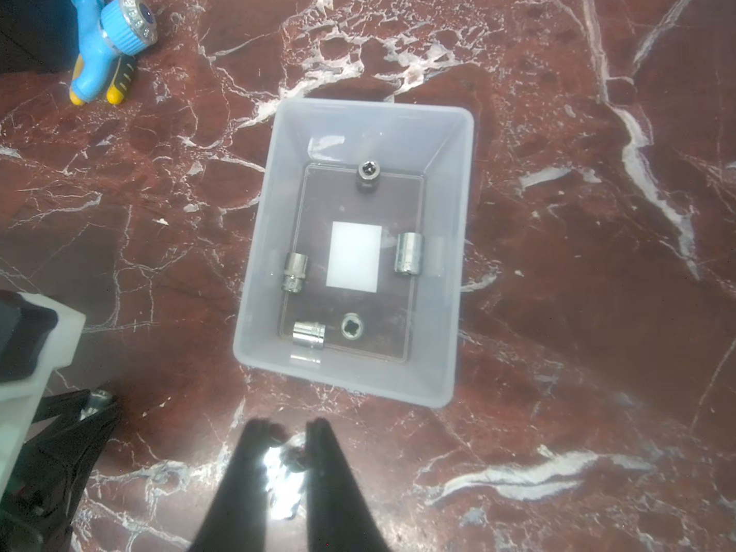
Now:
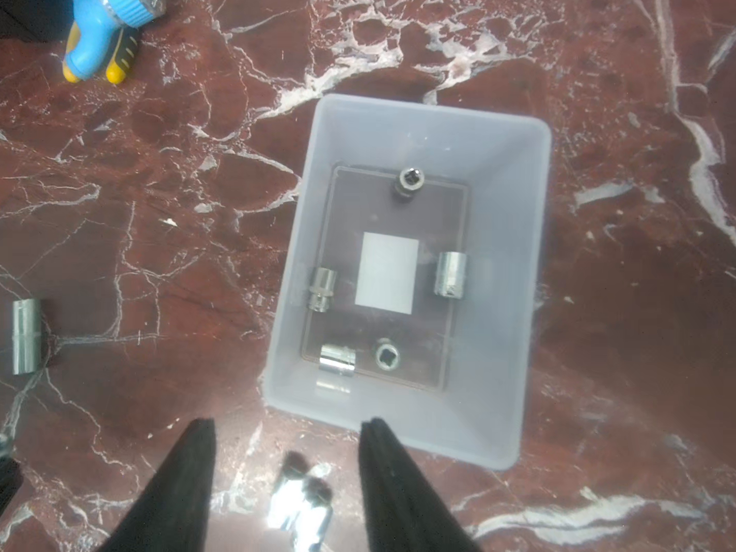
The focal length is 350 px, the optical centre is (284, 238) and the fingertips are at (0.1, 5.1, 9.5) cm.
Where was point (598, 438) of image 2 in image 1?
[551, 399]
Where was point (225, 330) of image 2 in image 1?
[212, 315]
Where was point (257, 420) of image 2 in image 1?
[241, 395]
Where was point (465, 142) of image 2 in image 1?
[410, 135]
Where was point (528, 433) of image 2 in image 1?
[487, 397]
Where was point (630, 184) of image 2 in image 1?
[569, 167]
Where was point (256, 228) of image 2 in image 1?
[238, 223]
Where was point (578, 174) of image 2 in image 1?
[522, 161]
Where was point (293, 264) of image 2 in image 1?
[263, 249]
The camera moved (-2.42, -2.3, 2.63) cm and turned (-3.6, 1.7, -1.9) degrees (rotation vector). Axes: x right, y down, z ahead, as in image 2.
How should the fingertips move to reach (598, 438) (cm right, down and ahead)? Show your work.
Match in image 1: (551, 399)
Lens distortion: small
With the camera's turn undone = (551, 399) rotated by (3.6, -1.7, 1.9) degrees = (523, 378)
Shift in x = 523 - 598 = -75 px
Pixels from centre = 523 - 284 = 239 px
Depth = (focal length × move right - pixels from centre × move ahead) / shift = (350 × (-2.42) - 239 × 2.63) / (-75) = (-847 - 628.57) / (-75) = -1475.57 / (-75) = 19.7 cm
Right of the camera ≈ 17.8 cm
Down from the camera ≈ 10.6 cm
From the fingertips = (right, down, depth) - fingertips = (17.8, 10.6, 19.7) - (0.1, 5.1, 9.5) = (17.7, 5.5, 10.2) cm
Is that point where the fingertips would close? no
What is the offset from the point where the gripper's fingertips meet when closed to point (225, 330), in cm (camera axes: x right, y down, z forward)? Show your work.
Match in image 1: (212, 315)
Lens distortion: small
With the camera's turn undone = (212, 315) rotated by (3.6, -1.7, 1.9) degrees = (200, 290)
Shift in y = 290 - 330 = -40 px
Pixels from centre = 290 - 238 = 52 px
Depth = (focal length × move down - pixels from centre × move ahead) / shift = (350 × (-2.3) - 52 × 2.63) / (-40) = (-805 - 136.76) / (-40) = -941.76 / (-40) = 23.5 cm
Right of the camera ≈ -3.9 cm
Down from the camera ≈ 5.8 cm
From the fingertips = (right, down, depth) - fingertips = (-3.9, 5.8, 23.5) - (0.1, 5.1, 9.5) = (-4.0, 0.7, 14.0) cm
Is that point where the fingertips would close? no
